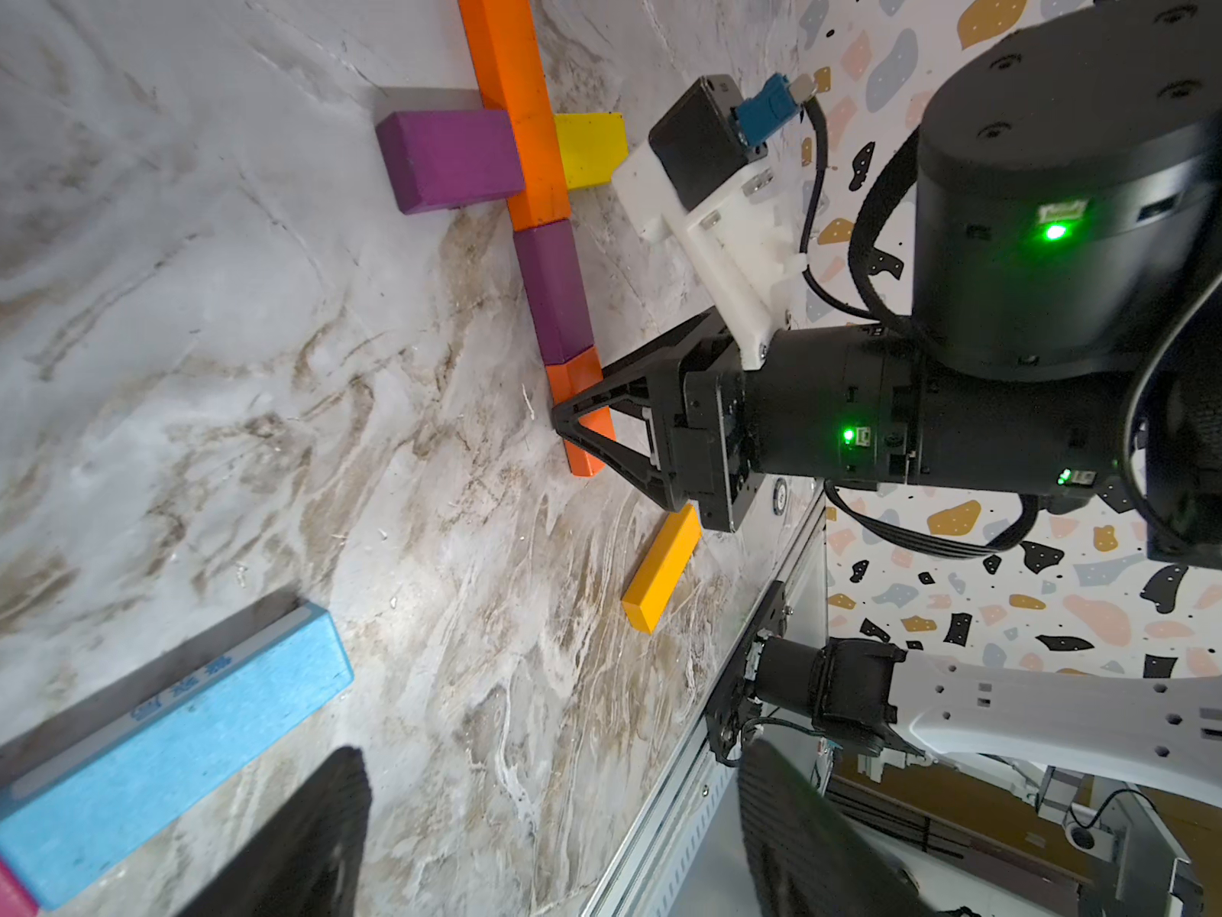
[request] distance camera the dark purple block at (x=449, y=154)
Report lengths in centimetres.
[reply] 19.5 centimetres
[request] Teleop here, how wide is the blue block at (x=87, y=807) so I can set the jaws? Report lengths in centimetres.
[reply] 3.1 centimetres
[request] How far are the yellow block at (x=591, y=135) and the blue block at (x=87, y=807) from each other? Report lengths in centimetres.
[reply] 30.4 centimetres
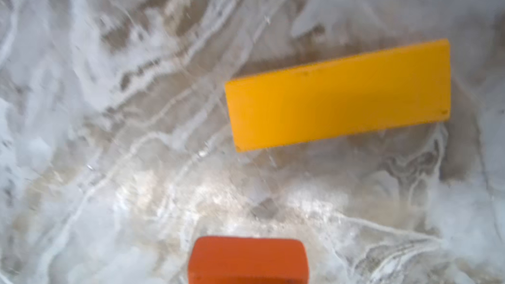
[request] distance camera the short orange block at (x=249, y=276)
Report lengths in centimetres.
[reply] 7.7 centimetres
[request] How far are the long yellow block at (x=368, y=92) and the short orange block at (x=249, y=276) from each other? Report lengths in centimetres.
[reply] 9.0 centimetres
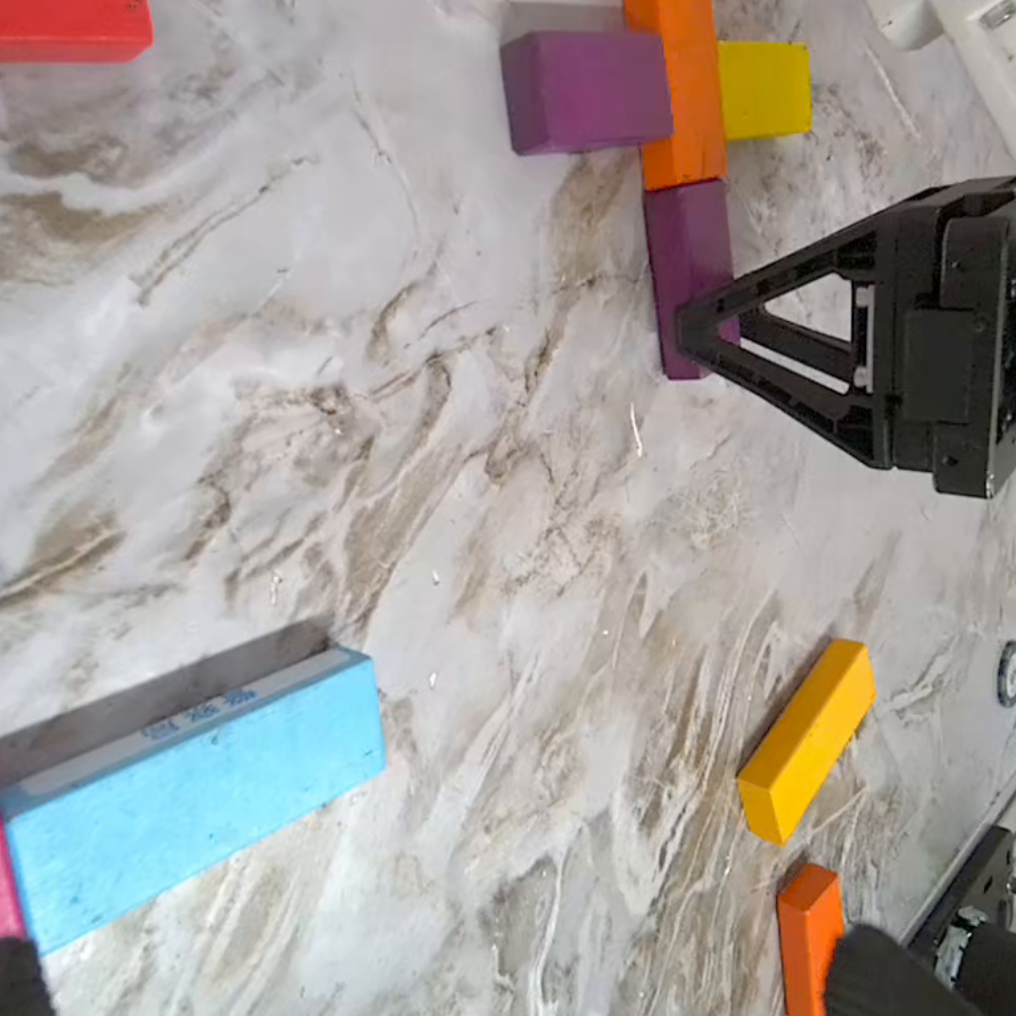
[request] distance camera the blue block at (x=130, y=817)
Report lengths in centimetres.
[reply] 18.0 centimetres
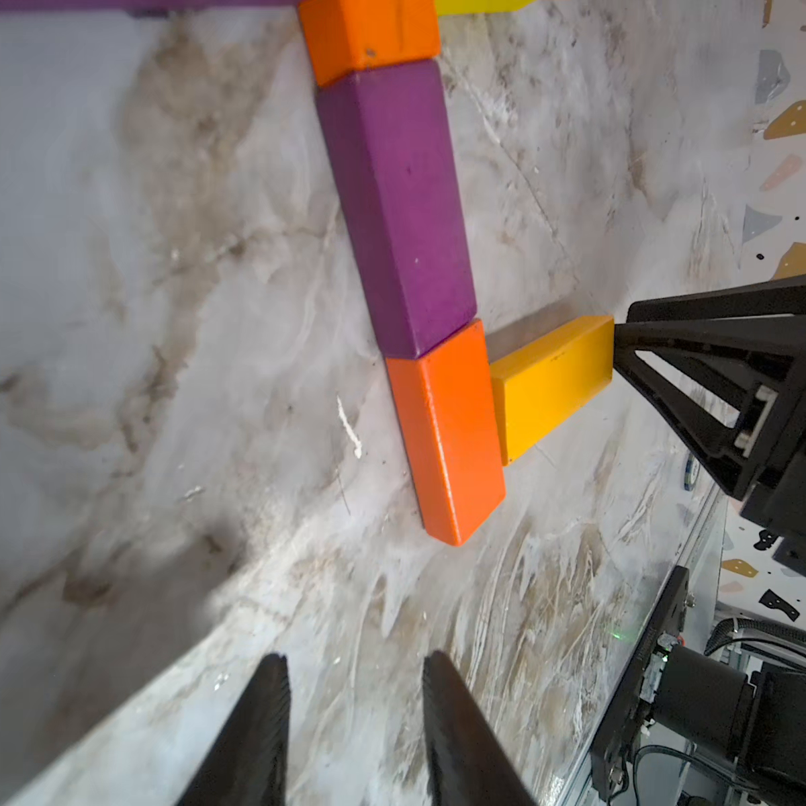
[request] distance camera the long orange block at (x=440, y=384)
Report lengths in centimetres.
[reply] 12.2 centimetres
